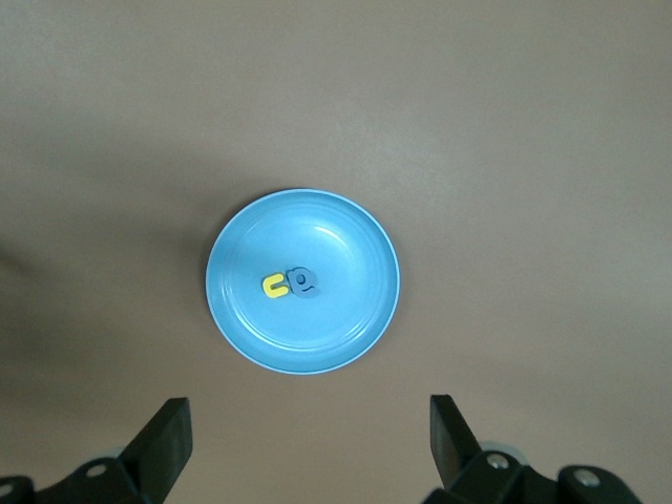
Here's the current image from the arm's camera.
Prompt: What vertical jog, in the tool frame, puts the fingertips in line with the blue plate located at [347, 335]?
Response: down 0.062 m

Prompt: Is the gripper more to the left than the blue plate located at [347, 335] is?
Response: yes

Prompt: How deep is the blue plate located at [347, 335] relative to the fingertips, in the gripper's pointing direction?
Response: about 0.275 m

